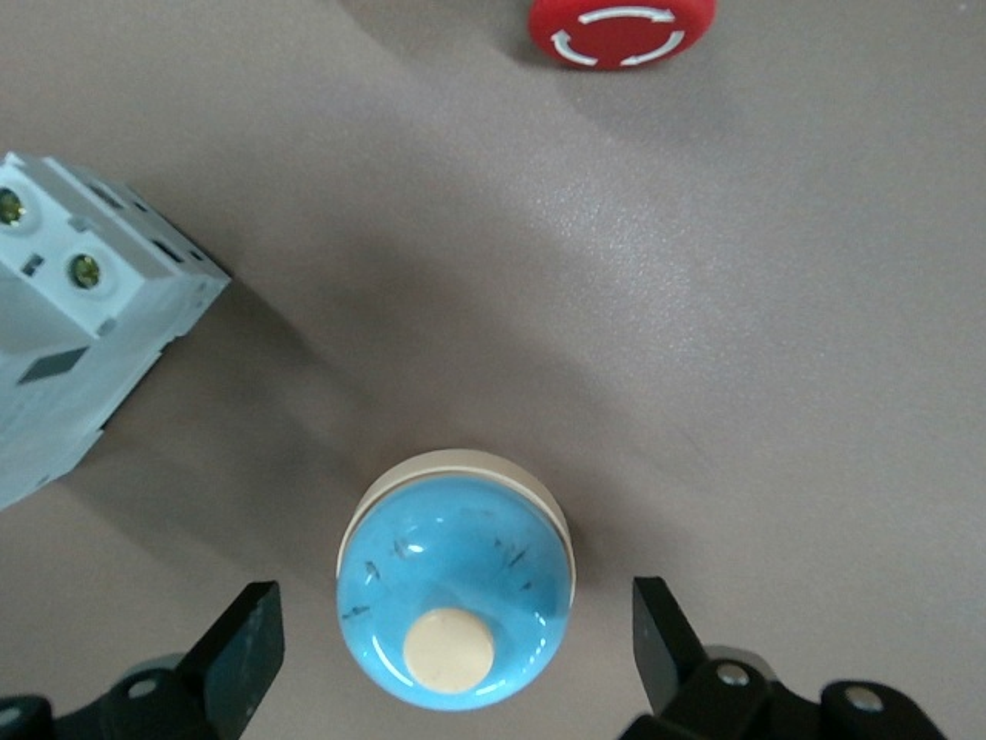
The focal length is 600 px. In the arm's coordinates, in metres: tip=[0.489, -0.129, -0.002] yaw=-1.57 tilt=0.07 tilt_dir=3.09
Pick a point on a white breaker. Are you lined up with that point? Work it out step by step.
White breaker: pixel (103, 281)
Where the gripper would land: (457, 589)
Gap right in the picture ≈ -0.064 m
Gap up in the picture ≈ 0.086 m
Picture right, in the arm's axes = (cos(yaw), sin(yaw)) = (cos(-1.57), sin(-1.57)) = (0.001, -1.000)
Picture up, in the arm's axes = (-sin(yaw), cos(yaw)) = (1.000, 0.001)
Move = gap right × picture right + gap up × picture up = -0.064 × (0.001, -1.000) + 0.086 × (1.000, 0.001) = (0.086, 0.064) m
Target = tip + move = (0.489, -0.129) + (0.086, 0.064) = (0.575, -0.065) m
Length of the move = √(0.086² + 0.064²) = 0.107 m
Lined up (within 0.02 m)? 0.107 ≥ 0.02, so no
